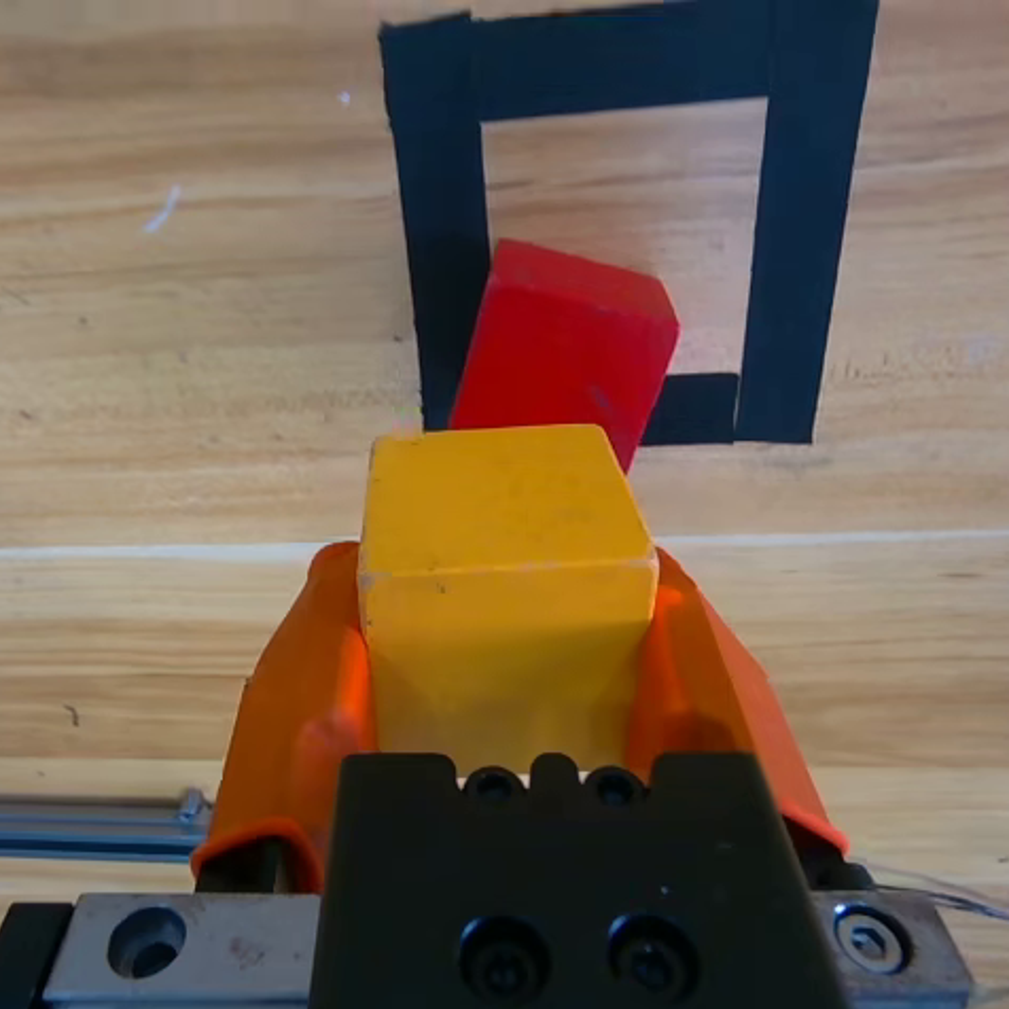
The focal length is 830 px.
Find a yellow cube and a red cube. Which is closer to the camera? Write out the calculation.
Yellow cube: at (507, 556), depth ≈ 11.5 cm
Red cube: at (564, 352), depth ≈ 17.2 cm
Compare the depths: 11.5 < 17.2
Answer: yellow cube
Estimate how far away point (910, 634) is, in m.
0.245
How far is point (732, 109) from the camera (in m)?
0.179
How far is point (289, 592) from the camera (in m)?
0.258
